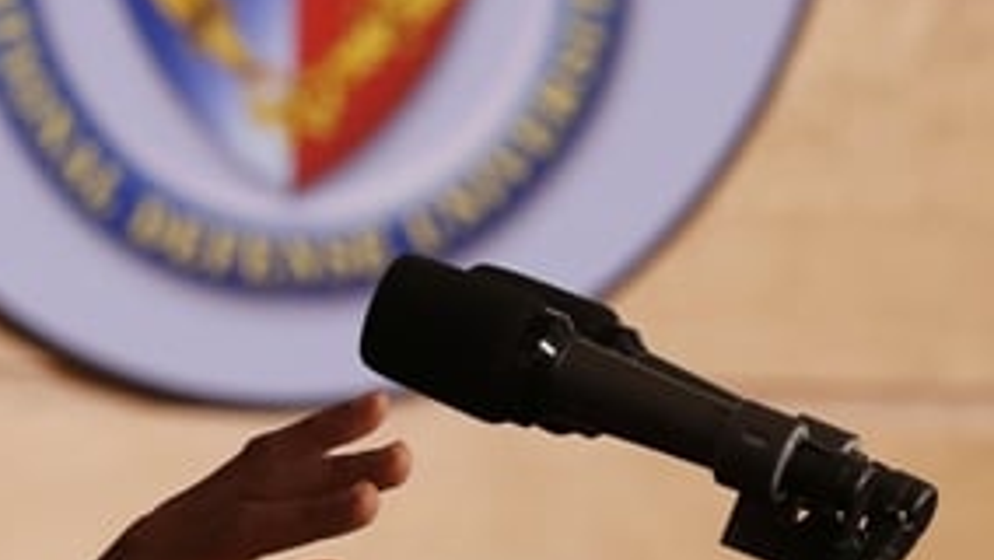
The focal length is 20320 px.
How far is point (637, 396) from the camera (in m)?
7.280
